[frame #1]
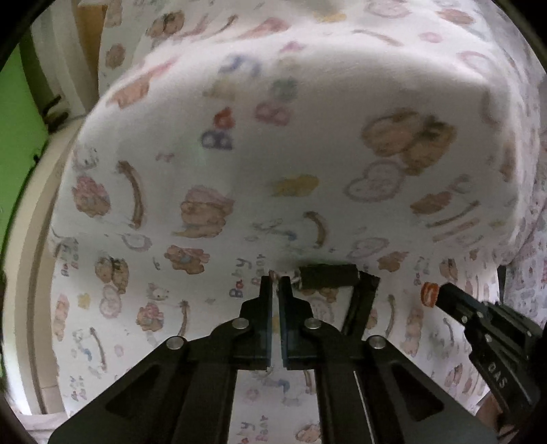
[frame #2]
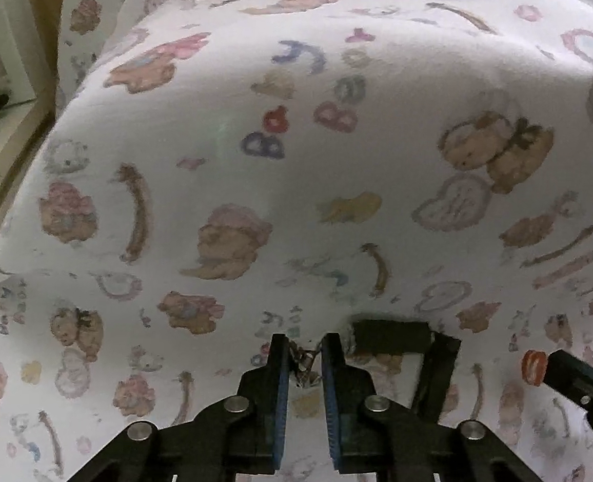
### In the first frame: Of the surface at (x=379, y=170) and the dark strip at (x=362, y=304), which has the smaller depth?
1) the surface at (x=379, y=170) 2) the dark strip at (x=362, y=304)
1) the surface at (x=379, y=170)

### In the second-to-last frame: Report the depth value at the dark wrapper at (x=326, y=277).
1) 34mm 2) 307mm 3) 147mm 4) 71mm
3) 147mm

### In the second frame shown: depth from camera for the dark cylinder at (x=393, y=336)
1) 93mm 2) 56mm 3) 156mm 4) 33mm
3) 156mm

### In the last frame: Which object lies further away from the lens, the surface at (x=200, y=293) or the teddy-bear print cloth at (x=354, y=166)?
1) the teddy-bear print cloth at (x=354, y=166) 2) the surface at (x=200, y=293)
2) the surface at (x=200, y=293)

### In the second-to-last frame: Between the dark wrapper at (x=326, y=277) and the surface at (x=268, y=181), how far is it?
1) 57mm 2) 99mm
2) 99mm

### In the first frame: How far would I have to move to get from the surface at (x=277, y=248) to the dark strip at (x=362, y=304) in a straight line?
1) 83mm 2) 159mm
1) 83mm

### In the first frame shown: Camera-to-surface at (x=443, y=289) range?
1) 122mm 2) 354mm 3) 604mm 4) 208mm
1) 122mm

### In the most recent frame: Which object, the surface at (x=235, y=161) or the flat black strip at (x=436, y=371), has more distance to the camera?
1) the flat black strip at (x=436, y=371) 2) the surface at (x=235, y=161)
1) the flat black strip at (x=436, y=371)

